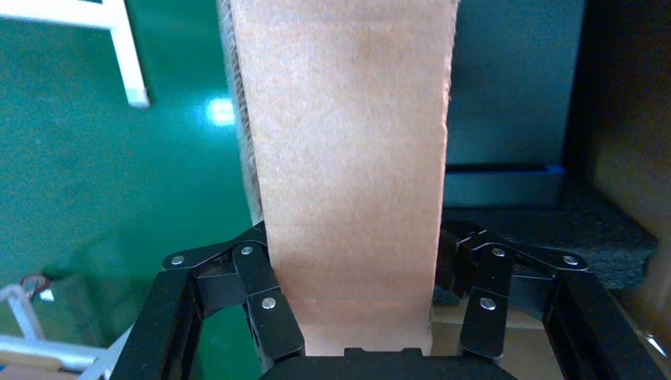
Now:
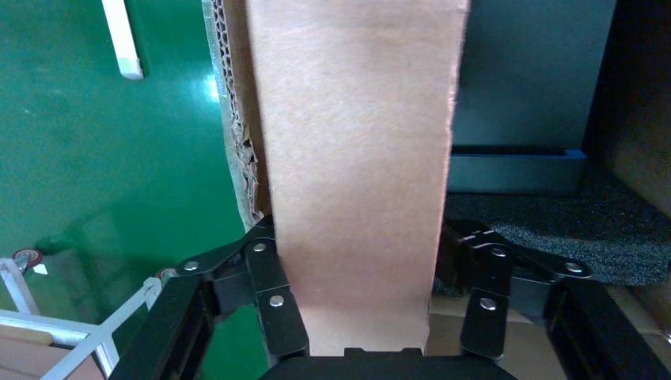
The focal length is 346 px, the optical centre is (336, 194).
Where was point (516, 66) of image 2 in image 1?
[495, 92]
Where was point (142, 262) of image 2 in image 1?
[146, 285]
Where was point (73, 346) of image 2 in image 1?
[81, 371]
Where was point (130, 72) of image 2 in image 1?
[137, 101]
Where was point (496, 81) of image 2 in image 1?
[478, 106]
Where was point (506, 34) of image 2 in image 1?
[484, 64]
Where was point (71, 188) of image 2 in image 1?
[78, 214]
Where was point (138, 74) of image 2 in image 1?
[145, 102]
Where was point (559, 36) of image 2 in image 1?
[532, 64]
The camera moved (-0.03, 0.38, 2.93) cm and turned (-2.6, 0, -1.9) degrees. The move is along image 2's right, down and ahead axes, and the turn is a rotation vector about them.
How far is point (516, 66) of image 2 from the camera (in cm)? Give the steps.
In image 1: (495, 92)
Lens distortion: small
Without the rotation = (495, 92) rotated by (2.6, 0, 1.9) degrees = (501, 80)
Shift in x = 501 - 516 = -15 px
Pixels from centre = 501 - 336 = 165 px
Depth = (focal length * move right - pixels from centre * move ahead) / shift = (346 * (-0.03) - 165 * 2.93) / (-15) = (-10.38 - 483.45) / (-15) = -493.83 / (-15) = 32.9 cm
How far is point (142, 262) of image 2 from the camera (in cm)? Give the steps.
In image 1: (146, 285)
Lens distortion: small
Without the rotation = (146, 285) rotated by (2.6, 0, 1.9) degrees = (145, 262)
Shift in x = 145 - 142 = 3 px, too small to triangulate
Depth by eye ≈ 116.3 cm
